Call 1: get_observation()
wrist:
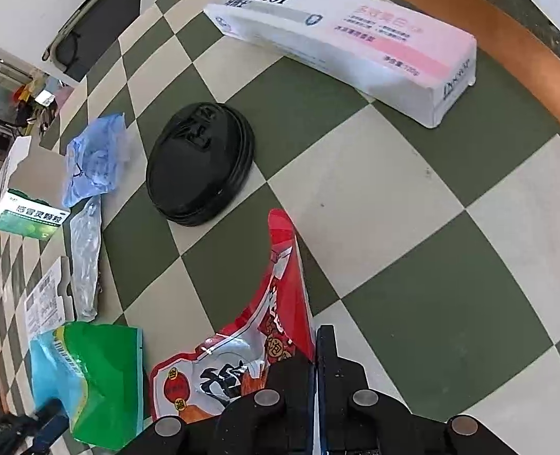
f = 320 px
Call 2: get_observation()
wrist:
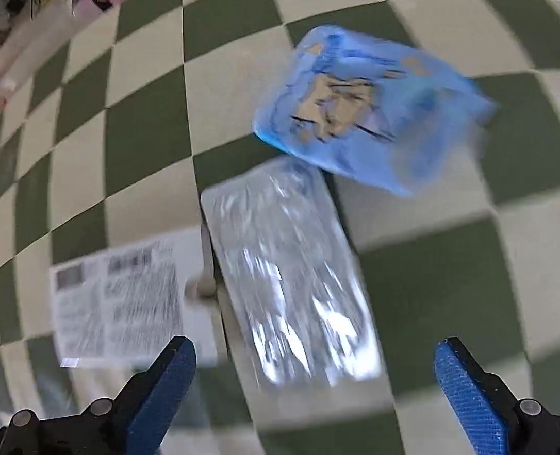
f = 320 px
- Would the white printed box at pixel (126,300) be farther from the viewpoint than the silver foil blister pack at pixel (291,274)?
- yes
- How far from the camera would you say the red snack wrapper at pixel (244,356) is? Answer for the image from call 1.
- 11.6 centimeters
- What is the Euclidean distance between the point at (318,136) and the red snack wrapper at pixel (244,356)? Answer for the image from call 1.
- 12.7 centimeters
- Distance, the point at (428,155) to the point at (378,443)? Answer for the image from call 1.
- 13.7 centimeters
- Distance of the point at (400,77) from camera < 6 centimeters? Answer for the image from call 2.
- no
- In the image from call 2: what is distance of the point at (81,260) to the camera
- 20.2 centimeters
